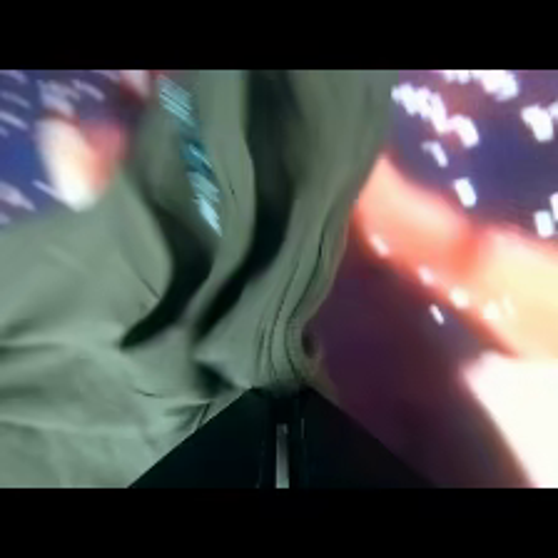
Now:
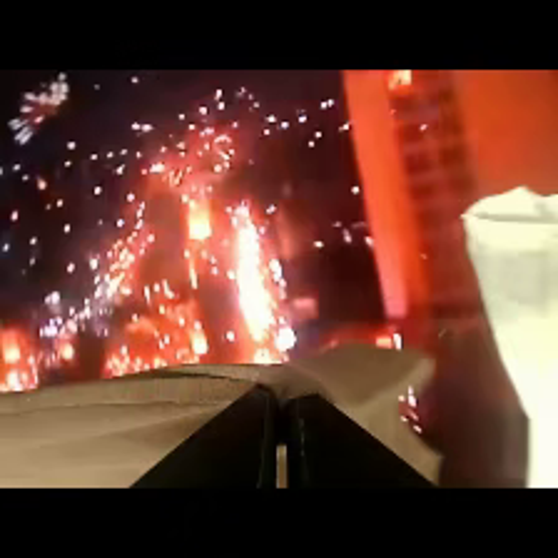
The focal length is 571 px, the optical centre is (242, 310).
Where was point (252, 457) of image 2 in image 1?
on the gripper
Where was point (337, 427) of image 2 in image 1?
on the gripper
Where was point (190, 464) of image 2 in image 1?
on the gripper
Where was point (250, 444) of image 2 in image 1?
on the gripper
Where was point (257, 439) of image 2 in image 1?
on the gripper
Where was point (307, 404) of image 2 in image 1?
on the gripper
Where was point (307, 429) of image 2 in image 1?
on the gripper
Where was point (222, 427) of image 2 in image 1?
on the gripper
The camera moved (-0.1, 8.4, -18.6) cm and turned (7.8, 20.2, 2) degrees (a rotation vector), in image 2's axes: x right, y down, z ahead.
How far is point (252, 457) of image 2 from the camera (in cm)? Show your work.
Match in image 1: it moves with the camera, so can't triangulate
Estimated depth: about 12.5 cm
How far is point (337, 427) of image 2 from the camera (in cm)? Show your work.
Match in image 1: it moves with the camera, so can't triangulate
Estimated depth: about 13.1 cm
